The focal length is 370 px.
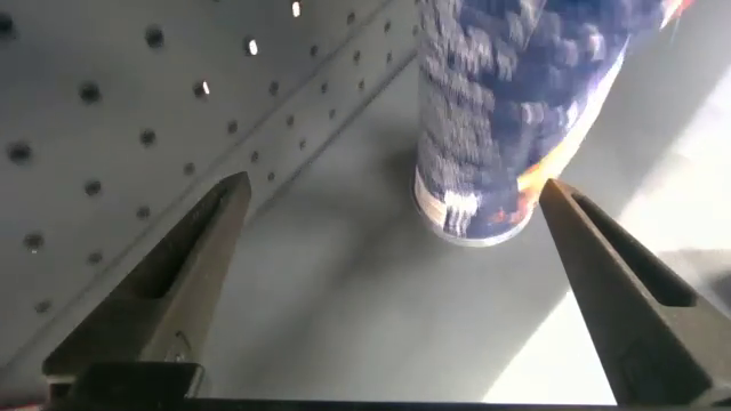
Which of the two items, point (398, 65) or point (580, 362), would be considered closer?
point (580, 362)

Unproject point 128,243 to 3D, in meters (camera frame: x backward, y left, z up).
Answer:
(-0.154, 0.098, -0.014)

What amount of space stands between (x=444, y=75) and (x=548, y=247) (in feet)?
0.389

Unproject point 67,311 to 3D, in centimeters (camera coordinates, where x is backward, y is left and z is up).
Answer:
(-15.2, 12.2, -4.1)

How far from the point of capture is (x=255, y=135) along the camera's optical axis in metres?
0.172

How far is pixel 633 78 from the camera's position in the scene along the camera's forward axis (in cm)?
22.2

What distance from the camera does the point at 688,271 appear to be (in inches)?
7.13

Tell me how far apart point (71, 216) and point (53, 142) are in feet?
0.100

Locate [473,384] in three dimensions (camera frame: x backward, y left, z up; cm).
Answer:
(-16.9, -4.9, -7.9)

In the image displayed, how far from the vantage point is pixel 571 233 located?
10.9cm

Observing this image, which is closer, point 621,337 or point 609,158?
point 621,337

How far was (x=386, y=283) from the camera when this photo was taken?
188 millimetres

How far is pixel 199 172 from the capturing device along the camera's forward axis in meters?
0.161

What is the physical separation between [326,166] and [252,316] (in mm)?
90

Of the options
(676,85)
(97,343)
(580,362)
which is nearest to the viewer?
(97,343)

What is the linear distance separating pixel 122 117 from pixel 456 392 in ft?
0.560

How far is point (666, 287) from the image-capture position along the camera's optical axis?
3.34 inches

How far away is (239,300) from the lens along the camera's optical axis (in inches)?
7.47

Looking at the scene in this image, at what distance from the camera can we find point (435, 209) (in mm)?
177

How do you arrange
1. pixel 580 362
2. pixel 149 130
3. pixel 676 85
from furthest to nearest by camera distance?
pixel 676 85
pixel 580 362
pixel 149 130

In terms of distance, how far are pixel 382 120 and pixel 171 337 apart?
175 millimetres

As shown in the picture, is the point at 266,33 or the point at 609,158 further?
the point at 609,158

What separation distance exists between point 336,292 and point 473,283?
0.068 meters
